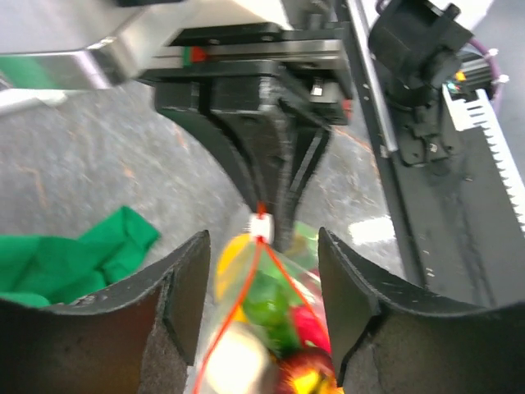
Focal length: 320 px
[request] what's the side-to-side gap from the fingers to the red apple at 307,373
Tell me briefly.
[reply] 0.028 m right or so.
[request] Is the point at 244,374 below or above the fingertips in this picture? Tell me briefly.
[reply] In the picture, the point at 244,374 is below the fingertips.
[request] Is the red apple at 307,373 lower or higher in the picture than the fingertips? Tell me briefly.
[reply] The red apple at 307,373 is lower in the picture.
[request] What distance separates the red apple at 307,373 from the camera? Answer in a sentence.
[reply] That's 0.214 m.
